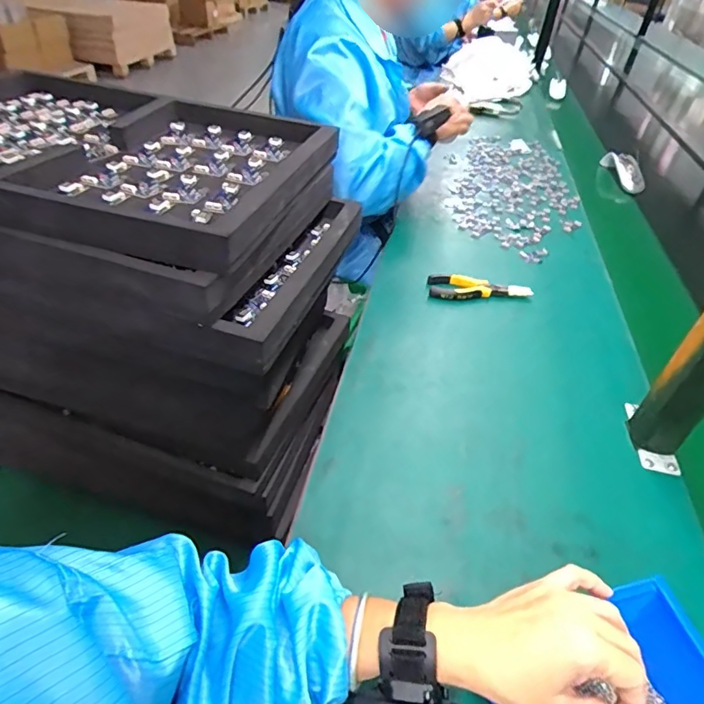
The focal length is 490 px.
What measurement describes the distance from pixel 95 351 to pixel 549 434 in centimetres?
49.0

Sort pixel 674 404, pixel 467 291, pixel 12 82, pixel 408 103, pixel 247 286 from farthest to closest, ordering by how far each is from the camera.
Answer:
1. pixel 408 103
2. pixel 467 291
3. pixel 12 82
4. pixel 674 404
5. pixel 247 286

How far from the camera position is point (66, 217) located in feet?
1.240

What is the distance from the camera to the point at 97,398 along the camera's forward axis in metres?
0.541

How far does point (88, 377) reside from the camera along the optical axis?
1.697 ft

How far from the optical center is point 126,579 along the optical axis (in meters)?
0.306

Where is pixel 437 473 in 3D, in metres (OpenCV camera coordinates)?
(0.088, 0.126, 0.508)

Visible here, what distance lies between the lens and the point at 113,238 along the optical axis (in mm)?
380

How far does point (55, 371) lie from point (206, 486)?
0.205 metres

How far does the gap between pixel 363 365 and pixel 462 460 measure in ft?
0.558

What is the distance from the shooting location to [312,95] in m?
0.822

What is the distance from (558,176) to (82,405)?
1.075 meters

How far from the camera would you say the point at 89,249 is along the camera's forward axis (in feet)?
1.300

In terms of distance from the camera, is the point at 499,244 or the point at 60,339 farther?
the point at 499,244

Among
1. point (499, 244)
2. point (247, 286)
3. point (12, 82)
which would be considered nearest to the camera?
point (247, 286)

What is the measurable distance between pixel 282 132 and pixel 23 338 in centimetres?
35.2

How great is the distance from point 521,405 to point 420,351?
0.144 m

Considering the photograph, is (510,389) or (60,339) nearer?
(60,339)

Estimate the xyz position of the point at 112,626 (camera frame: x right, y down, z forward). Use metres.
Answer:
(-0.128, 0.147, 0.264)

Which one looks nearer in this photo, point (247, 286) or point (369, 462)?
point (247, 286)

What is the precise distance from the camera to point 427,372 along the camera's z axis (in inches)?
24.47

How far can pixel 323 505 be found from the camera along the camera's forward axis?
46.8cm

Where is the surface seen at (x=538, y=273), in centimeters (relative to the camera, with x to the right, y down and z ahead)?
(31.3, -13.2, 82.4)
